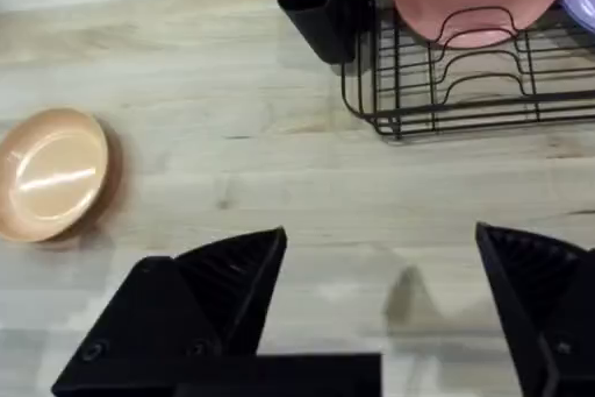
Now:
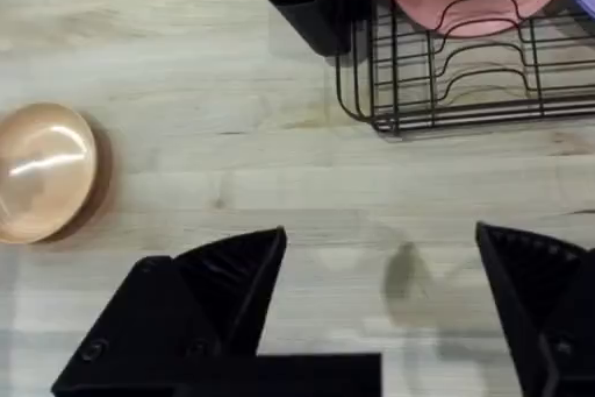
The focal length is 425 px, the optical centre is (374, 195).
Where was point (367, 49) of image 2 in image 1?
[371, 59]
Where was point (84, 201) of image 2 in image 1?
[93, 201]
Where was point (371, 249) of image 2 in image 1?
[372, 249]
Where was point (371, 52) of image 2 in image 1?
[374, 62]
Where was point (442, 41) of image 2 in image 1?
[441, 52]
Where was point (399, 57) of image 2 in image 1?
[401, 66]
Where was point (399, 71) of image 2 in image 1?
[401, 79]
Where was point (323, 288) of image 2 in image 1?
[324, 286]
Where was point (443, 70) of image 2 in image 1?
[443, 77]
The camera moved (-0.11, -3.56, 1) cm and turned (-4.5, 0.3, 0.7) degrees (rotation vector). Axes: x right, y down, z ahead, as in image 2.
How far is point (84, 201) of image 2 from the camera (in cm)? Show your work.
In image 1: (93, 201)
Lens distortion: small
With the camera's turn undone = (93, 201) rotated by (4.5, -0.3, -0.7) degrees = (89, 171)
Parallax in y = 171 − 201 = -30 px
Pixels from centre = 171 − 195 = -24 px
Depth = (focal length × move down − pixels from centre × move ahead) ÷ parallax = (425 × (-3.56) − (-24) × 1) ÷ (-30) = (-1513 − (-24)) ÷ (-30) = -1489 ÷ (-30) = 49.6 cm
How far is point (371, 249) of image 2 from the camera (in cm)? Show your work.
In image 1: (372, 249)
Lens distortion: small
With the camera's turn undone = (372, 249) rotated by (4.5, -0.3, -0.7) degrees = (370, 215)
Parallax in y = 215 − 249 = -34 px
Pixels from centre = 215 − 195 = 20 px
Depth = (focal length × move down − pixels from centre × move ahead) ÷ parallax = (425 × (-3.56) − 20 × 1) ÷ (-34) = (-1513 − 20) ÷ (-34) = -1533 ÷ (-34) = 45.1 cm
